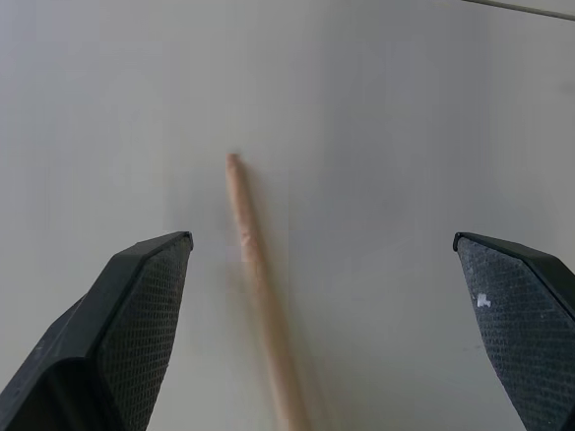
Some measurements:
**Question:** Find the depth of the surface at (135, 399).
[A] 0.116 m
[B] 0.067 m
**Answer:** [B]

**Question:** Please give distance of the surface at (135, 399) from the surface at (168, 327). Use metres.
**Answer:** 0.018 m

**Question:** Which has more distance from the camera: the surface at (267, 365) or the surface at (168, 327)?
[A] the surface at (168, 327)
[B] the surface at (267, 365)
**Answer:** [B]

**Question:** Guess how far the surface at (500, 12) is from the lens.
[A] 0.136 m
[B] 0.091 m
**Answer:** [A]

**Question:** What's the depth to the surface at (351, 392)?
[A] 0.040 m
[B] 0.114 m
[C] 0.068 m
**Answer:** [B]

